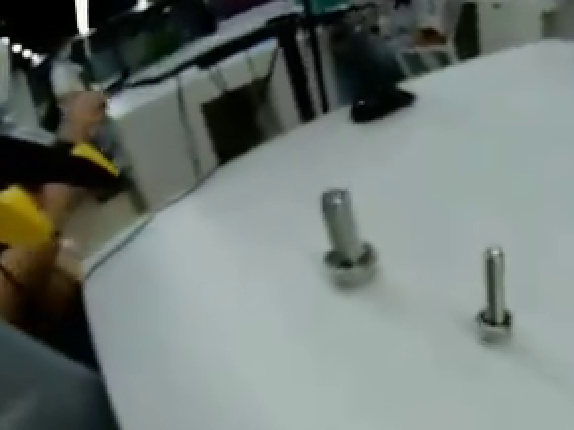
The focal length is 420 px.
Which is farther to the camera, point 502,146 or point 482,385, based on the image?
point 502,146

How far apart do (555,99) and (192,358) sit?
1.874ft

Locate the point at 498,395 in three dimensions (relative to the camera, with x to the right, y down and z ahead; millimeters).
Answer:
(103, 91, 175)

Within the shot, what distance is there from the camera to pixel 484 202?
0.326m

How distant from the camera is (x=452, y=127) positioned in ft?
1.605

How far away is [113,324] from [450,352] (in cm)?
30.2

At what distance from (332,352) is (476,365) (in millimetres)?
88

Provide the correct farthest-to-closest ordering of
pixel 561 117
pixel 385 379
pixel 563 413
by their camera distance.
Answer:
pixel 561 117
pixel 385 379
pixel 563 413

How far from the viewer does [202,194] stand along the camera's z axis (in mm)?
543

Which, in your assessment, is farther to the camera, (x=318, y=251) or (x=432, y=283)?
(x=318, y=251)

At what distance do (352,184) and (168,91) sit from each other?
1.840 m

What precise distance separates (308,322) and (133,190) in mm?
3487

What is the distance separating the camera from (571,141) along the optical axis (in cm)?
38.2

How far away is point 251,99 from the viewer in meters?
2.400

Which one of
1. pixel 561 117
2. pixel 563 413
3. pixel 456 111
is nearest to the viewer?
pixel 563 413

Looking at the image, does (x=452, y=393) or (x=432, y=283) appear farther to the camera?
(x=432, y=283)

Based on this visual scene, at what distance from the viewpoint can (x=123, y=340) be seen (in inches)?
13.26

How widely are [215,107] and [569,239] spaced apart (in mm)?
2291

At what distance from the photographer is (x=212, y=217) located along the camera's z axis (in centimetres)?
47.0

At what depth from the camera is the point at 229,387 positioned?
9.83 inches

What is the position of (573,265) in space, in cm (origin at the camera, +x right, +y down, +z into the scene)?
(18.8, 2.9, 22.9)

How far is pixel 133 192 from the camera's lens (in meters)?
3.438

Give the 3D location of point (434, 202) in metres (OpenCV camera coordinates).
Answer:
(0.128, -0.013, 0.349)
